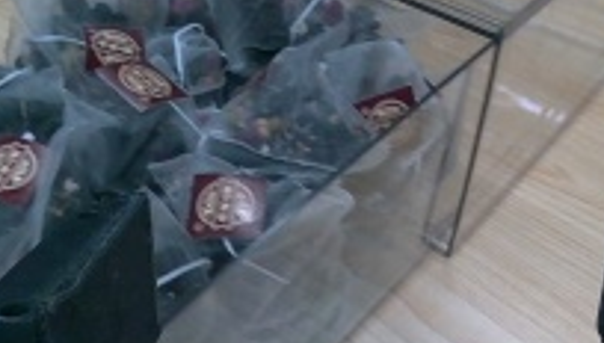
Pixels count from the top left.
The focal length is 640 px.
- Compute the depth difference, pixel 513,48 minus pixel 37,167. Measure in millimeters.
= 28
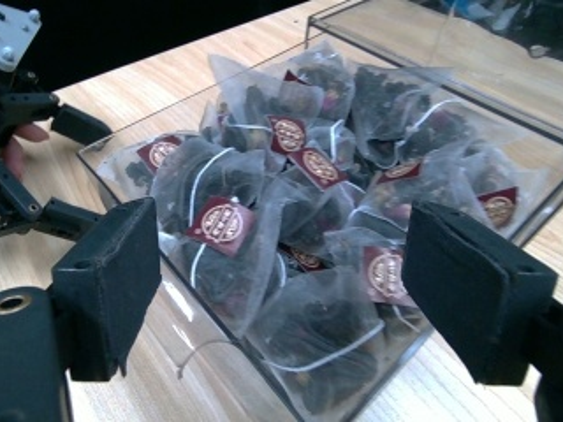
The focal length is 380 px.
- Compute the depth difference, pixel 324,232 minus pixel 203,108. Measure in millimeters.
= -40
